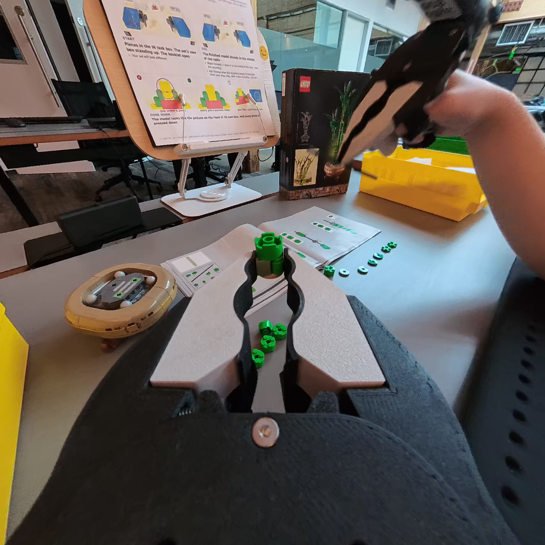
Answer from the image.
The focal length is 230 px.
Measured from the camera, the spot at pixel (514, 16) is 482 centimeters away.
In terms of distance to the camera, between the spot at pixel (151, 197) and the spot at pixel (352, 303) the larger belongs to the spot at pixel (151, 197).
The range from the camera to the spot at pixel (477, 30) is 24 centimeters.
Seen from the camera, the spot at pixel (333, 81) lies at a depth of 49 centimeters.
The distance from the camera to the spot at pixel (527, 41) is 495 centimeters.
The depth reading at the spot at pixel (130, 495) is 4 centimeters.
